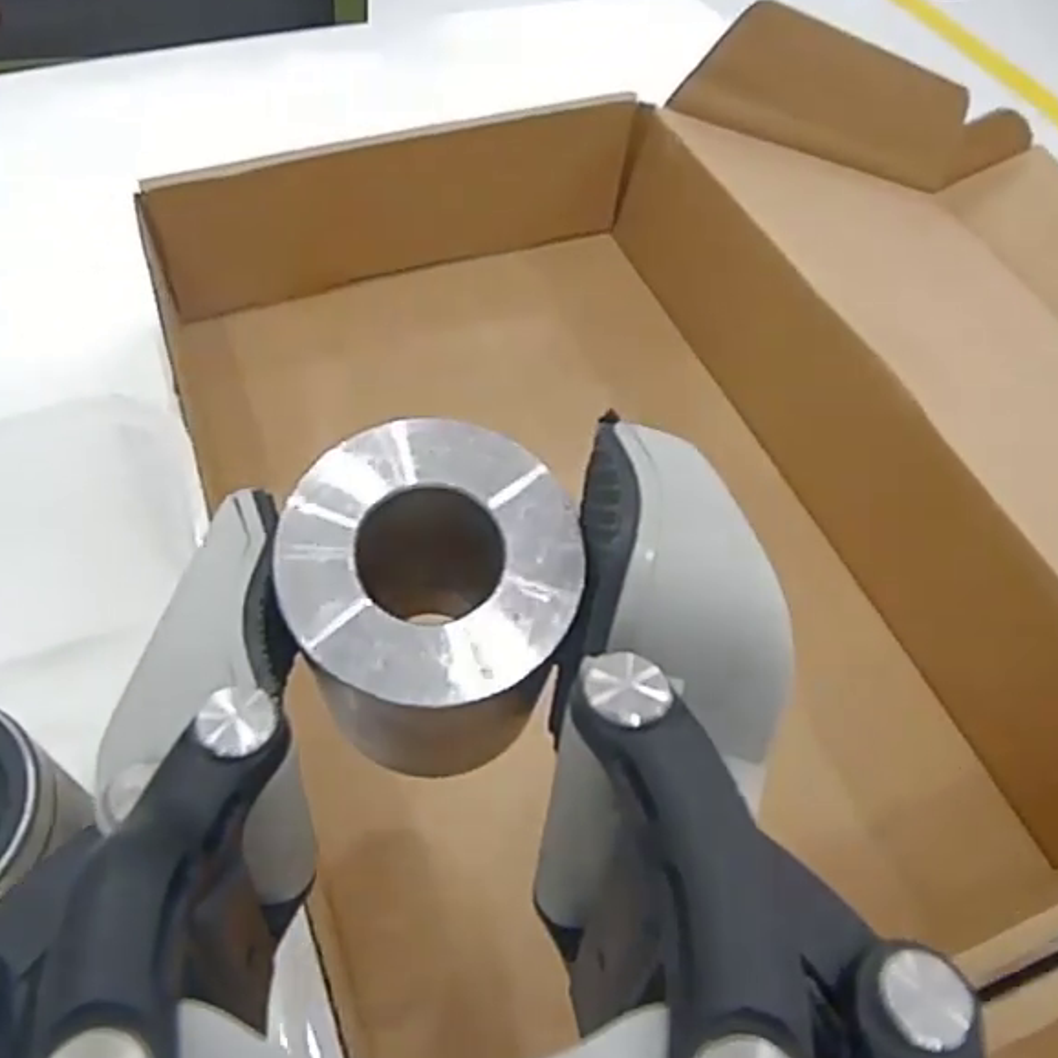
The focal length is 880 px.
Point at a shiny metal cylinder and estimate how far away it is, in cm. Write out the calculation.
Location: (440, 670)
Endpoints: (305, 655), (576, 522)
Apparent size = √((576 − 305)² + (655 − 522)²) = 302 px
Actual size ≈ 3.8 cm
Distance = focal length × actual size / apparent size = 880 × 3.8 / 302 = 11.1 cm
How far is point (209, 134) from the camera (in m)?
0.447
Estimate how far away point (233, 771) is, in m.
0.083
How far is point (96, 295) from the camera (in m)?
0.380
